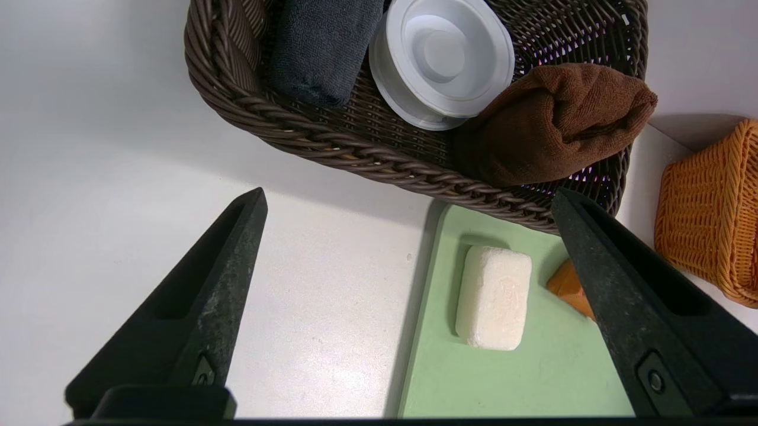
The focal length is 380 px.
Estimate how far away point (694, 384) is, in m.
0.065
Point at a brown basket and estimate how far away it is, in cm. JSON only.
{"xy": [356, 139], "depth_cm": 19.1}
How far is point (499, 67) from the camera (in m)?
0.286
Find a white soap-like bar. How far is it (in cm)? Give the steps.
Location: (490, 320)
Edge pixels: (486, 348), (500, 248)
Size in the image = sqrt((500 - 486)^2 + (348 - 248)^2) = 101 px
Physical size ≈ 8.3 cm
Depth = focal length * physical size / size in the image = 380 * 8.3 / 101 = 31.2 cm
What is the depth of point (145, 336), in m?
0.069
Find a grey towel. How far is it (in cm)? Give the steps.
Location: (327, 27)
Edge pixels: (277, 30), (363, 57)
Size in the image = sqrt((363 - 277)^2 + (57 - 30)^2) = 90 px
Physical size ≈ 5.3 cm
Depth = focal length * physical size / size in the image = 380 * 5.3 / 90 = 22.4 cm
